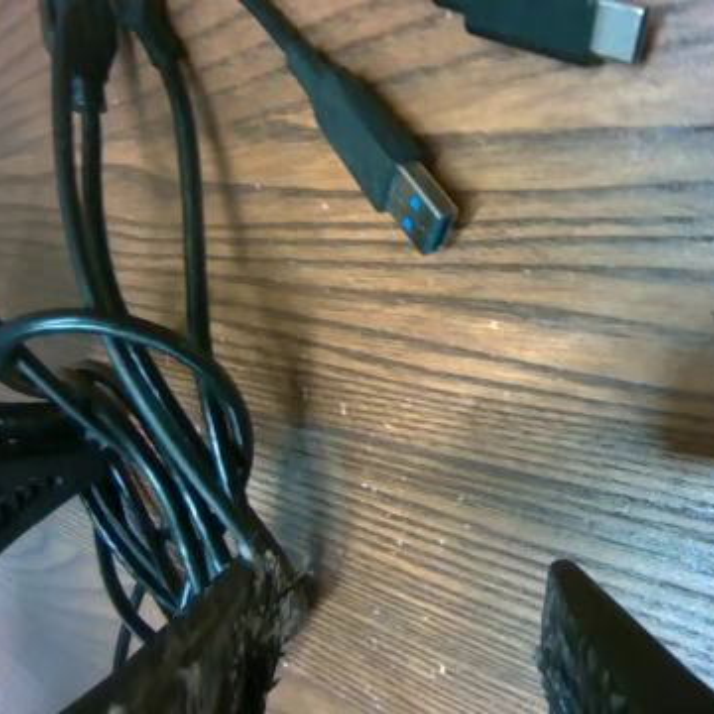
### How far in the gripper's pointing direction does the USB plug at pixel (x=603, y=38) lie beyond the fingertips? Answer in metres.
0.035 m

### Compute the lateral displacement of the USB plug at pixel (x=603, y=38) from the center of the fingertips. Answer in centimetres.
right by 2.7 cm

